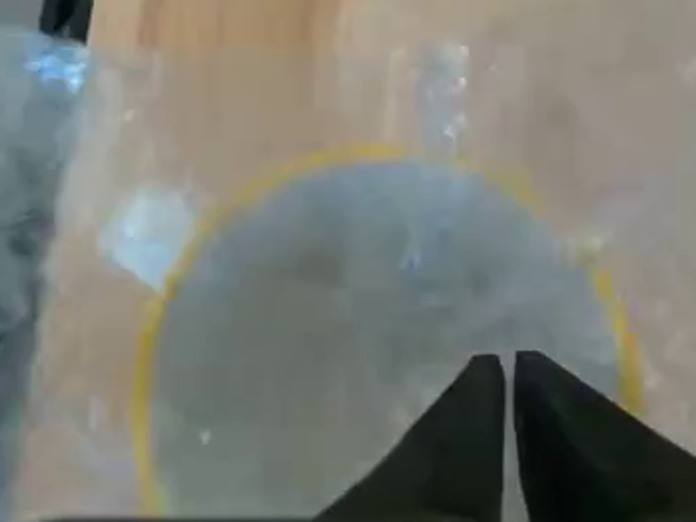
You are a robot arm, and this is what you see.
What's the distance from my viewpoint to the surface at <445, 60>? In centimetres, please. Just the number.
23.1

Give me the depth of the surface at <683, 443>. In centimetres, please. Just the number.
18.2

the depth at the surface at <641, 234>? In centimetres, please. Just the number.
20.2

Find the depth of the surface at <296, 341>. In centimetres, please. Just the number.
21.1

